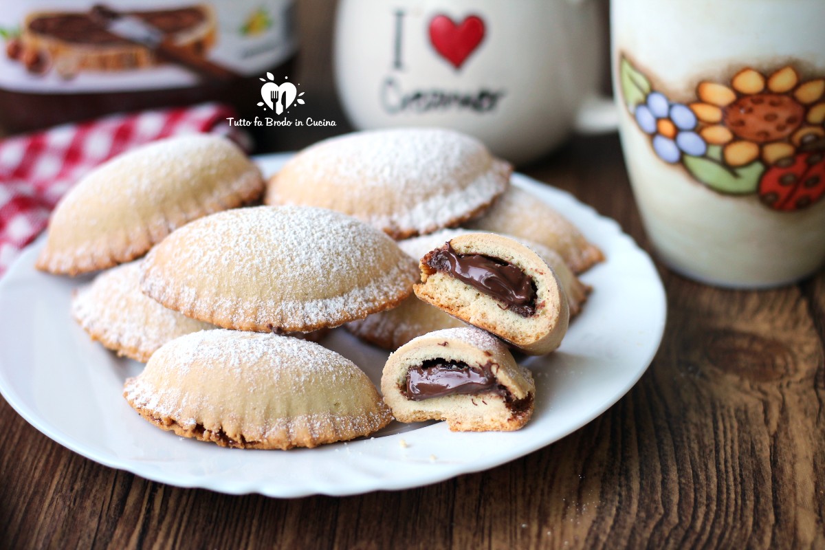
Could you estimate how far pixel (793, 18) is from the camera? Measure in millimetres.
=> 409 millimeters
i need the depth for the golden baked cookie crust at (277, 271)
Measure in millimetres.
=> 402 millimeters
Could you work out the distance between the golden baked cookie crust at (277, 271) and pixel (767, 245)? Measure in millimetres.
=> 196 millimeters
